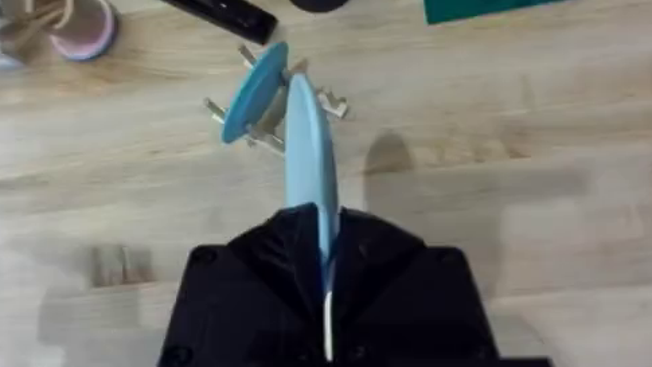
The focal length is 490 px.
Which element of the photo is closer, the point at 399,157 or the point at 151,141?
the point at 399,157

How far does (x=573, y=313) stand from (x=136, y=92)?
0.53 m

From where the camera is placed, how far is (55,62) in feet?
1.94

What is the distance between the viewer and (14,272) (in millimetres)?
567

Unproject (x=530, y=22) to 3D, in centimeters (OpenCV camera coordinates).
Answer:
(21.4, -17.0, 51.7)

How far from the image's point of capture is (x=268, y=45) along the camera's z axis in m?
0.56

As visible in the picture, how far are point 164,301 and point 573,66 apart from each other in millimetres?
499

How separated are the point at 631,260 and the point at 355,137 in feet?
0.97

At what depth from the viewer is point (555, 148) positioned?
19.66 inches

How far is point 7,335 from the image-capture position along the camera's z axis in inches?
22.03

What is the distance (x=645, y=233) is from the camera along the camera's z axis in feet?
1.57

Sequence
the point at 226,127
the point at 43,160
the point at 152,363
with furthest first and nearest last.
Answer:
the point at 43,160 → the point at 152,363 → the point at 226,127

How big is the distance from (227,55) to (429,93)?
0.23 metres

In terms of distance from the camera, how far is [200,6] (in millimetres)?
552

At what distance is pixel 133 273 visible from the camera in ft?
1.79

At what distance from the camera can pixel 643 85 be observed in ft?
1.62

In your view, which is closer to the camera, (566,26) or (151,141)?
(566,26)

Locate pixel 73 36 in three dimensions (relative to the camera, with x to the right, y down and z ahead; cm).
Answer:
(-28.4, -16.5, 54.8)

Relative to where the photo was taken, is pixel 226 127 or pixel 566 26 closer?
pixel 226 127

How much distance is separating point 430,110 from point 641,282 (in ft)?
0.86

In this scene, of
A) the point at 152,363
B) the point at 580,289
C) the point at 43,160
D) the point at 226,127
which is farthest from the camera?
the point at 43,160

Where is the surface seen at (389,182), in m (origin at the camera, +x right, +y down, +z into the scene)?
(0.066, -0.002, 0.519)

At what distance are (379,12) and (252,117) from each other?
0.624 feet
